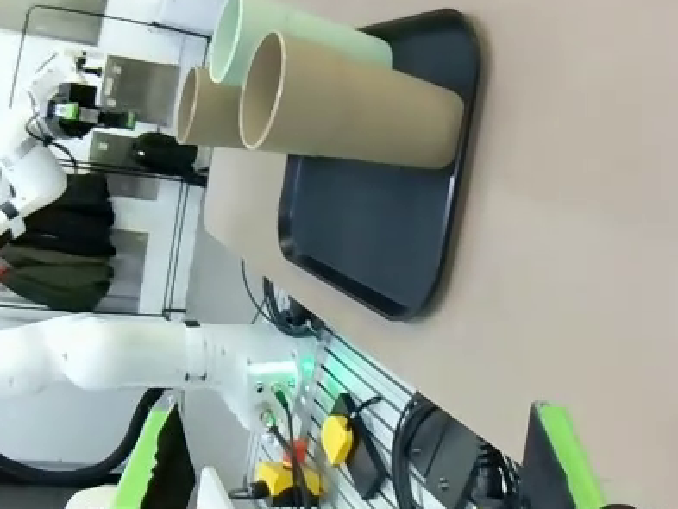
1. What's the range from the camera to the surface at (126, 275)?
4.28 metres
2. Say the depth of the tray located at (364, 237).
0.60 metres
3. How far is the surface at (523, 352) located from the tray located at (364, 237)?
0.24 metres
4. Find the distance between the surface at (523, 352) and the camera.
0.40 metres
